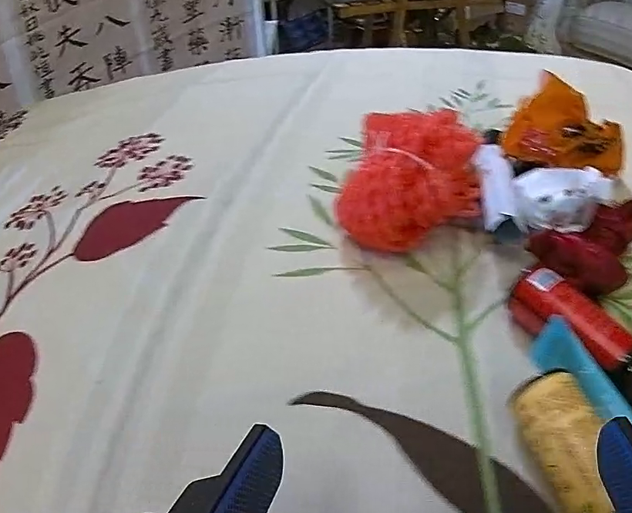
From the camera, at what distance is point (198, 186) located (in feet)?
0.94

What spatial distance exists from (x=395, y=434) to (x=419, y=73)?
0.33 metres

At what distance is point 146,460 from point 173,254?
0.369 feet

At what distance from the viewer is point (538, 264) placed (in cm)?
16.6

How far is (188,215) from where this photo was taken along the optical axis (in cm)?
26.4

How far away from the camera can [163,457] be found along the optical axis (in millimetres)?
154

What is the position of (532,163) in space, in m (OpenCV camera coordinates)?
(0.113, -0.052, 0.230)

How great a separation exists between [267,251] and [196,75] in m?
0.32

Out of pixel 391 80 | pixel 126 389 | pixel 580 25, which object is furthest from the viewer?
pixel 580 25

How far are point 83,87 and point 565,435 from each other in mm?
1110

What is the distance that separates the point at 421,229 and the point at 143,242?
0.15 meters

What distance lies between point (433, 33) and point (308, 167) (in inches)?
54.44

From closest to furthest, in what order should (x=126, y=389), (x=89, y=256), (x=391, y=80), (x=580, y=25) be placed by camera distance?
1. (x=126, y=389)
2. (x=89, y=256)
3. (x=391, y=80)
4. (x=580, y=25)

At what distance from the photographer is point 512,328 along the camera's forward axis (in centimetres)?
17.2

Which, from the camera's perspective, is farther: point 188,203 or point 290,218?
point 188,203

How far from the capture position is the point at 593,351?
13.7 cm

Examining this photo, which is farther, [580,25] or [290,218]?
[580,25]

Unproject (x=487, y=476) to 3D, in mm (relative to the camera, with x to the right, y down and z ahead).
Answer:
(52, 70, 131)

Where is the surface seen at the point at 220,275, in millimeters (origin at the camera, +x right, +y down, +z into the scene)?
(-45, 8, 221)

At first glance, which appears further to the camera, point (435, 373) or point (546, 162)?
point (546, 162)

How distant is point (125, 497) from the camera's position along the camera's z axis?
0.472 ft

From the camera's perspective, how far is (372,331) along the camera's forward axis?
183mm

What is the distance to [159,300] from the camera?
0.707 ft
